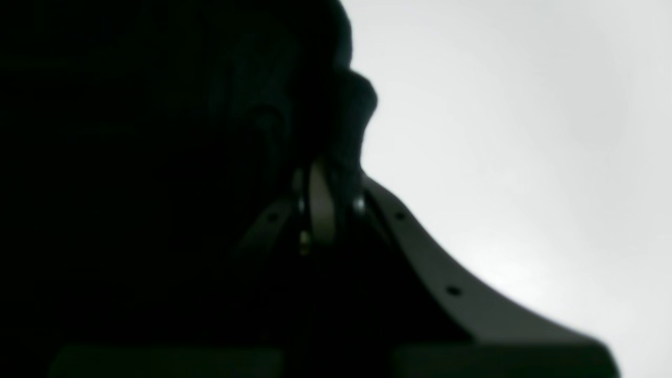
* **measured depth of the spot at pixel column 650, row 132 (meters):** 0.161
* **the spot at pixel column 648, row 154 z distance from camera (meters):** 0.161
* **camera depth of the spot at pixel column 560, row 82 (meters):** 0.164
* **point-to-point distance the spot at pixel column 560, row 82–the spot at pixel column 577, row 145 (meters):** 0.037
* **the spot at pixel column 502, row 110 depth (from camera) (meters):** 0.166
